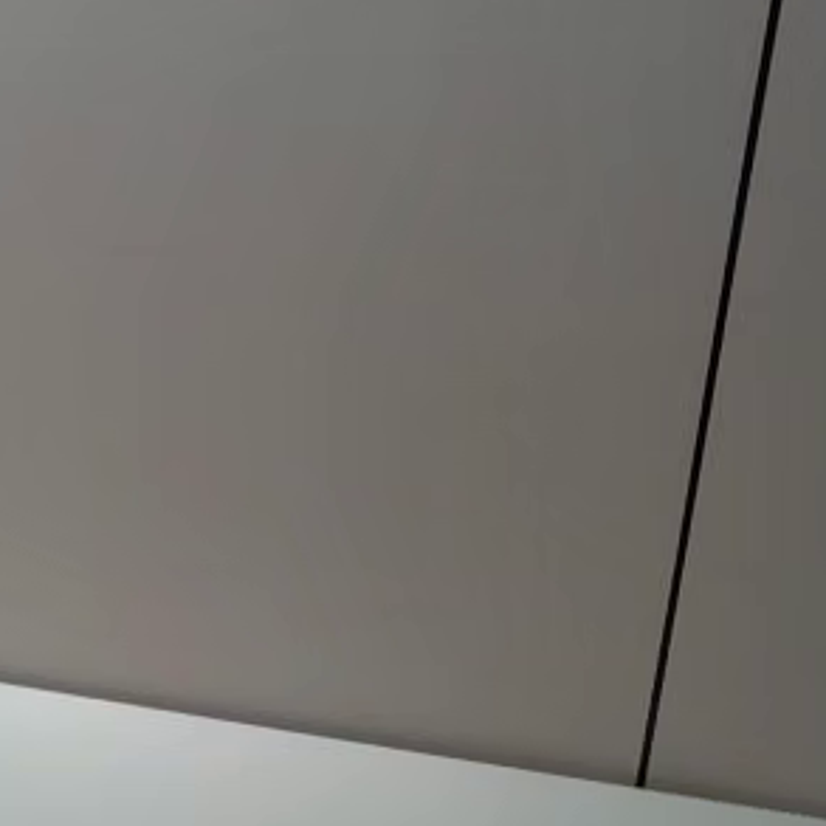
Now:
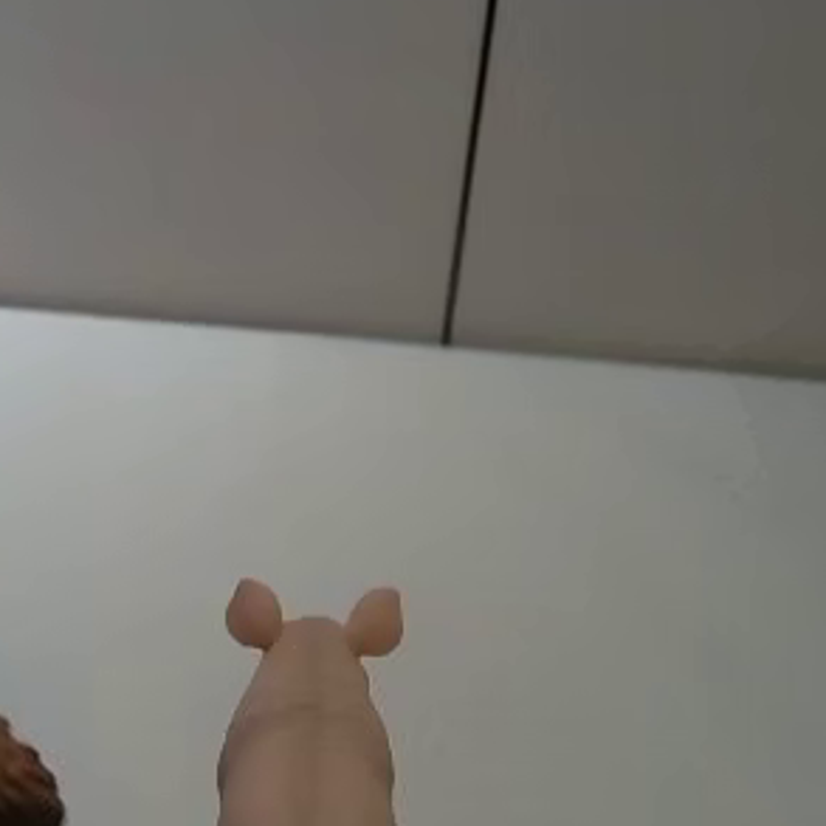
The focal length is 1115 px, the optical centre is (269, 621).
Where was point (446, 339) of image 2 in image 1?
[641, 782]
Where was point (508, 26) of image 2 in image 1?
[703, 527]
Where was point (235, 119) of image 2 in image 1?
[453, 585]
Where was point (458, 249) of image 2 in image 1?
[654, 702]
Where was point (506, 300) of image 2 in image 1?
[700, 749]
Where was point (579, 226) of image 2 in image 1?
[772, 691]
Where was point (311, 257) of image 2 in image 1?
[515, 700]
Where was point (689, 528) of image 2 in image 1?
out of view
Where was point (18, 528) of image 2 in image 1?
out of view
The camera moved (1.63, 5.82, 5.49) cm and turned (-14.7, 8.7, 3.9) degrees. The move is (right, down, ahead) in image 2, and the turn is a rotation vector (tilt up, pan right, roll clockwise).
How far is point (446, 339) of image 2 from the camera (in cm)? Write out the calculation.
Same point in image 1: (641, 782)
Lens distortion: small
Without the rotation = (641, 782) rotated by (14.7, -8.7, -3.9) degrees = (460, 474)
Shift in y = 474 - 339 = 135 px
Pixels from centre = 474 - 621 = -147 px
Depth = (focal length * move down - pixels from centre * move ahead) / shift = (1115 * 5.82 - (-147) * 5.49) / 135 = (6489.3 - (-807.03)) / 135 = 7296.33 / 135 = 54.0 cm
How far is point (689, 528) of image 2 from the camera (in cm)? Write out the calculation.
Same point in image 1: out of view, so can't triangulate
Depth: about 41.7 cm
